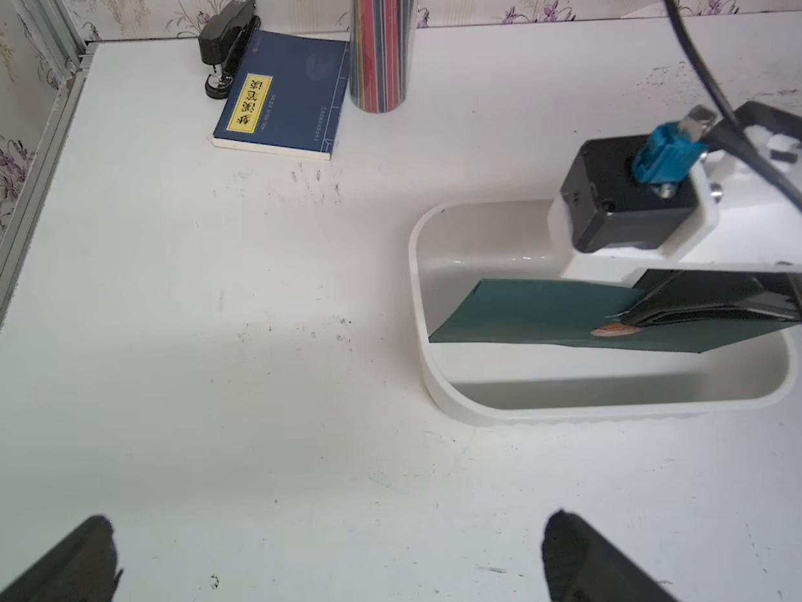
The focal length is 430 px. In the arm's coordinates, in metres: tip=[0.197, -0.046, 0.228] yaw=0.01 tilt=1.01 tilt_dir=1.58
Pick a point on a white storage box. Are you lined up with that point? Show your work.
White storage box: at (597, 409)
Going straight down, the gripper lands at: (340, 557)
Error right in the picture ≈ 0.178 m
Error up in the picture ≈ 0.081 m
Picture right, in the arm's axes = (cos(yaw), sin(yaw)) = (cos(0.01), sin(0.01)) = (1.000, 0.010)
Picture up, in the arm's axes = (-sin(yaw), cos(yaw)) = (-0.010, 1.000)
Move = error right × picture right + error up × picture up = 0.178 × (1.000, 0.010) + 0.081 × (-0.010, 1.000) = (0.177, 0.083) m
Goal = tip + move = (0.197, -0.046) + (0.177, 0.083) = (0.374, 0.037) m
Length of the move = √(0.177² + 0.083²) = 0.195 m
Lined up (within 0.02 m)? 0.195 ≥ 0.02, so no
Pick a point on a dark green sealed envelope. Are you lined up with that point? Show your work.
Dark green sealed envelope: at (532, 317)
Going straight down, the gripper lands at: (340, 557)
Error right in the picture ≈ 0.132 m
Error up in the picture ≈ 0.133 m
Picture right, in the arm's axes = (cos(yaw), sin(yaw)) = (cos(0.01), sin(0.01)) = (1.000, 0.010)
Picture up, in the arm's axes = (-sin(yaw), cos(yaw)) = (-0.010, 1.000)
Move = error right × picture right + error up × picture up = 0.132 × (1.000, 0.010) + 0.133 × (-0.010, 1.000) = (0.131, 0.134) m
Goal = tip + move = (0.197, -0.046) + (0.131, 0.134) = (0.328, 0.088) m
Length of the move = √(0.131² + 0.134²) = 0.187 m
Lined up (within 0.02 m)? 0.187 ≥ 0.02, so no
